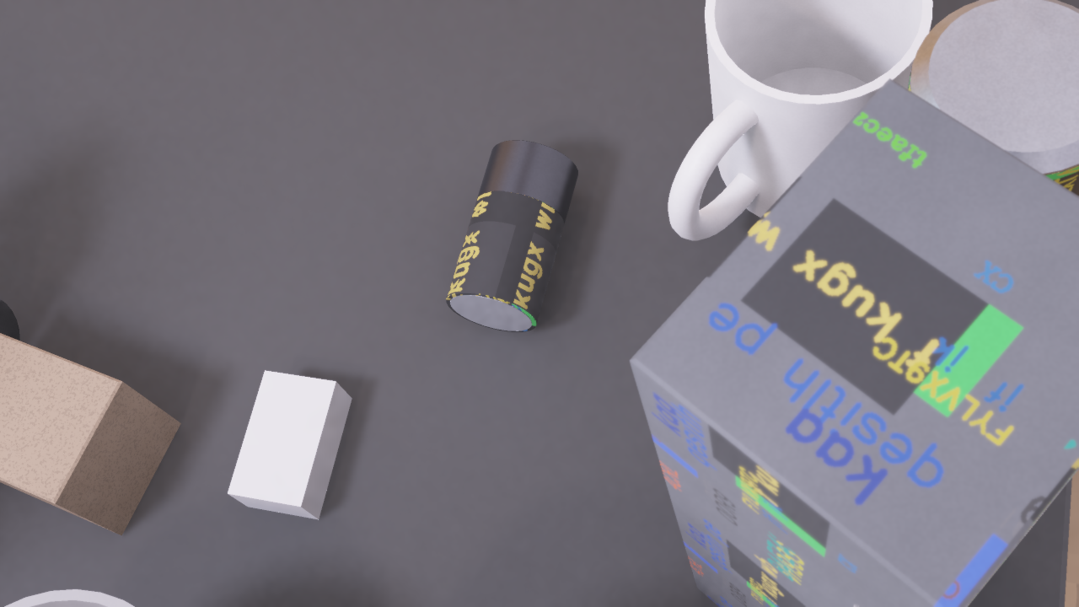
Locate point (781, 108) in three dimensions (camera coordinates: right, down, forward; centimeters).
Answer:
(7.3, -5.9, 38.3)

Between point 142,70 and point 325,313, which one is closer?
point 325,313

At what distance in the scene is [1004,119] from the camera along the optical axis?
31.0cm

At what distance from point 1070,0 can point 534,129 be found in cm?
20.6

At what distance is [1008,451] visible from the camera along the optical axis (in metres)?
0.201

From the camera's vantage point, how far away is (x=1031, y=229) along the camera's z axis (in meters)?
0.215

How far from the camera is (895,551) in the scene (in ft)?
0.649

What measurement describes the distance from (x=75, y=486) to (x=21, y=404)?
35 millimetres

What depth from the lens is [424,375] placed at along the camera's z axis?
457 millimetres

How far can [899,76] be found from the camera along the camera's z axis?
1.237 ft

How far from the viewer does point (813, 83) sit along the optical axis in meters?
0.472

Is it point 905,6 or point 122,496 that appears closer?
point 905,6

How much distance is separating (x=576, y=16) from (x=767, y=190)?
12.2 centimetres

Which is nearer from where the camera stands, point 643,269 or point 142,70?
point 643,269

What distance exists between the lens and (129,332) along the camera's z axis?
484 mm

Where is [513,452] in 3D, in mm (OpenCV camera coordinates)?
(-9, 52, 439)

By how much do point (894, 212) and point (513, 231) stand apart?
22.8cm
